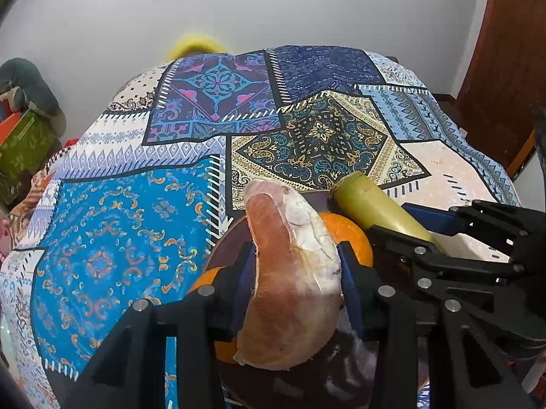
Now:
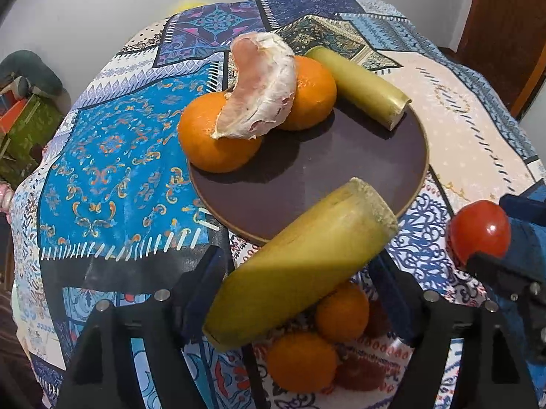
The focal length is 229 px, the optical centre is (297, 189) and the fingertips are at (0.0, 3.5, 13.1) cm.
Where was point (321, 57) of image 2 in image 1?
[353, 199]
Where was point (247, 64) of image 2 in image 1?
[272, 253]
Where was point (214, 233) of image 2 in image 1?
[238, 408]
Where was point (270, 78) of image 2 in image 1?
[312, 316]
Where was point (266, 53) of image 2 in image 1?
[302, 258]
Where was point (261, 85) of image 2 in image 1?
[298, 318]
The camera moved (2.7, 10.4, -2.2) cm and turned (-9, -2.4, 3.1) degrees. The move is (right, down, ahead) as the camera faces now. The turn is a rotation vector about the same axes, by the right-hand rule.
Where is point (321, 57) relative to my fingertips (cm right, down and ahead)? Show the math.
Same point in image 1: (353, 199)
Lens distortion: too large to triangulate
Estimated depth ≈ 18.2 cm
Right of the camera ≈ 2.2 cm
Down from the camera ≈ -12.1 cm
From the fingertips = (right, down, depth) - fingertips = (2.2, -12.1, 18.2) - (0.0, 3.5, 13.1) = (2.2, -15.6, 5.1) cm
Would the fingertips close on that exact spot? no
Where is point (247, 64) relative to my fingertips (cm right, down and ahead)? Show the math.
Same point in image 1: (272, 253)
Lens distortion: too large to triangulate
Estimated depth ≈ 13.9 cm
Right of the camera ≈ -3.5 cm
Down from the camera ≈ -8.7 cm
From the fingertips = (right, down, depth) - fingertips = (-3.5, -8.7, 13.9) - (0.0, 3.5, 13.1) = (-3.5, -12.2, 0.8) cm
Would the fingertips close on that exact spot? no
